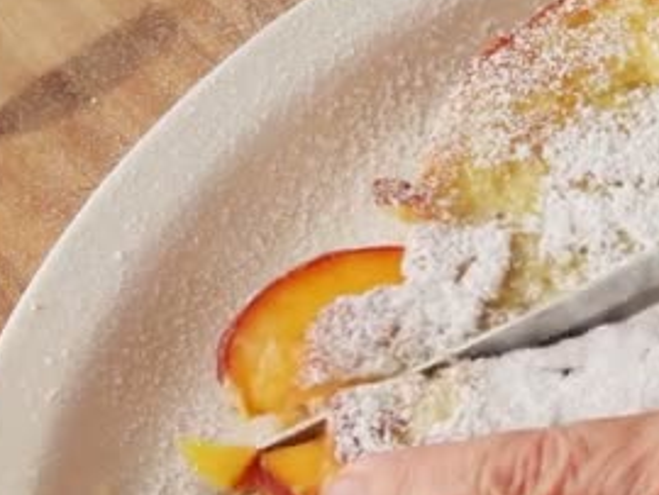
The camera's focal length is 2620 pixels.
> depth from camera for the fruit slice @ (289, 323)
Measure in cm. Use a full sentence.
Looking through the camera, the fruit slice @ (289, 323) is about 55.8cm away.
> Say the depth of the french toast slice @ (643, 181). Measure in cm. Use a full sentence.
The estimated depth of the french toast slice @ (643, 181) from the camera is 55.1cm.
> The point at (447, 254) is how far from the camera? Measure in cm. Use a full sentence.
The distance from the camera to the point at (447, 254) comes out to 54.7cm.
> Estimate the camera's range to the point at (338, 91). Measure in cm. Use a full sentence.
By my estimate, the point at (338, 91) is 60.4cm from the camera.
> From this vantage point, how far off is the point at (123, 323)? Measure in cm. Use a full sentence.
By my estimate, the point at (123, 323) is 56.8cm from the camera.
